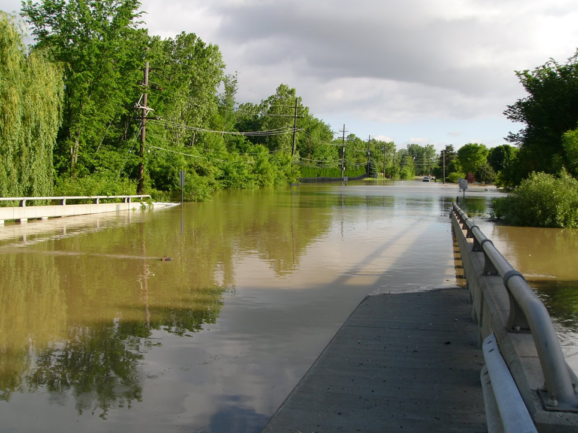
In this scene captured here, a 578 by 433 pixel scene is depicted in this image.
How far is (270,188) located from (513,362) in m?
70.5

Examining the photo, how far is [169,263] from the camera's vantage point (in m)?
12.7

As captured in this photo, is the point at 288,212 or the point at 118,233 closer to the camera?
the point at 118,233

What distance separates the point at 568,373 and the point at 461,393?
2077 mm

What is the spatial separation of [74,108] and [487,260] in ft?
116

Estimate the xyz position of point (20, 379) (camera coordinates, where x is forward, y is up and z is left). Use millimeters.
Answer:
(5540, -1654, 2720)

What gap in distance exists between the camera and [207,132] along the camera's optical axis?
68.3 meters

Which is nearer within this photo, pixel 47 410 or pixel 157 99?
pixel 47 410

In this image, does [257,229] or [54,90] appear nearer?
[257,229]

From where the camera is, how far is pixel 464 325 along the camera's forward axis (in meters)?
7.01

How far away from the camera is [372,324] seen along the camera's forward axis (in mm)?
7070

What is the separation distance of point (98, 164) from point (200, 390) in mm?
36200

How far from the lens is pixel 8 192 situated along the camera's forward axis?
23.7m

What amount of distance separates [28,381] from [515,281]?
4697mm

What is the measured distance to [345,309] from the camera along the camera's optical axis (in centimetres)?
850

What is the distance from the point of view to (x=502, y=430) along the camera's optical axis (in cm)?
298

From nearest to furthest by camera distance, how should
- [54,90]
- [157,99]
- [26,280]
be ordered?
[26,280] → [54,90] → [157,99]

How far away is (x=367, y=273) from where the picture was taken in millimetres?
11737

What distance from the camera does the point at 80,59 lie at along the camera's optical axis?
35.8m

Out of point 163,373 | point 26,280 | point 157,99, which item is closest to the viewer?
point 163,373

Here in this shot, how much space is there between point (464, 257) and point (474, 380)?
432cm

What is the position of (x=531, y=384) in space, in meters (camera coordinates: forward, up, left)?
(3.09, -0.96, -1.39)

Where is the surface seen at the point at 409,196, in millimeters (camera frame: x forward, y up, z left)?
(51428, 1869, -11379)
